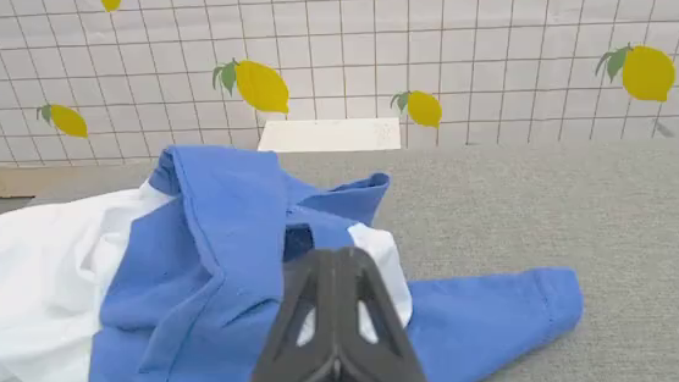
nearer of pixel <103, 66> and pixel <21, 286> = pixel <21, 286>
pixel <177, 23> to pixel <103, 66> straight line (millimeters) = 150
range to pixel <42, 127> (millimeters) = 1030
pixel <650, 126> camera distance (millimeters) = 985
distance between pixel <42, 127> and pixel <232, 123> (millimeters) = 338
range to pixel <177, 23> (millimeters) = 921
depth at pixel <203, 131> (millimeters) = 1012
